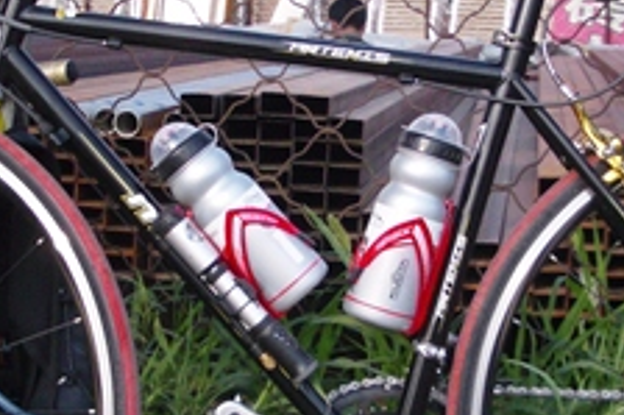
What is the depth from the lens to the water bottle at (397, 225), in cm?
187.0
